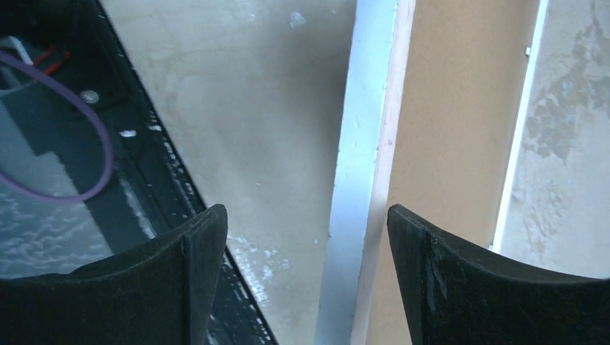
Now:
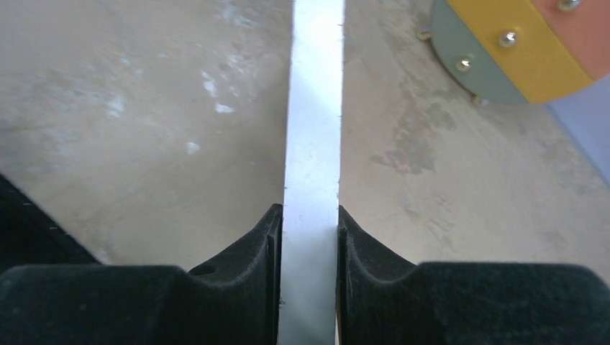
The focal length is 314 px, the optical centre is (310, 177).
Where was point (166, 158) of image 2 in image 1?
[264, 21]
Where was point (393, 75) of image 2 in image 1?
[575, 17]
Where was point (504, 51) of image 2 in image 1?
out of view
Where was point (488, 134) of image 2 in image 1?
out of view
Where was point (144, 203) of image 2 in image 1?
[223, 66]
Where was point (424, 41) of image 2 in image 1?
out of view
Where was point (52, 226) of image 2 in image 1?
[120, 53]
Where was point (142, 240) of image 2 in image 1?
[208, 107]
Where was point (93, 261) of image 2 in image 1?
[151, 109]
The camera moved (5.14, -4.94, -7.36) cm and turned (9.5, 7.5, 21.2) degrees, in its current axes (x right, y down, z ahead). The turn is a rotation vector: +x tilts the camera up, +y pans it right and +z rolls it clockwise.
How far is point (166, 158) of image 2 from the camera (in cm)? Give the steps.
In image 1: (264, 21)
Lens distortion: small
Corrected for the turn = (264, 21) rotated by (-9.5, -7.5, -21.2) degrees = (182, 109)
Parallax in y = 109 - 158 = -49 px
Pixels from centre = 109 - 177 = -68 px
Depth = (focal length × move down - pixels from centre × move ahead) / parallax = (314 × (-4.94) - (-68) × (-7.36)) / (-49) = (-1551.16 - 500.48) / (-49) = -2051.64 / (-49) = 41.9 cm
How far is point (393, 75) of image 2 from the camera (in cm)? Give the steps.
In image 1: (575, 17)
Lens distortion: small
Corrected for the turn = (575, 17) rotated by (-9.5, -7.5, -21.2) degrees = (442, 23)
Parallax in y = 23 - 75 = -52 px
Pixels from centre = 23 - 177 = -154 px
Depth = (focal length × move down - pixels from centre × move ahead) / parallax = (314 × (-4.94) - (-154) × (-7.36)) / (-52) = (-1551.16 - 1133.44) / (-52) = -2684.6 / (-52) = 51.6 cm
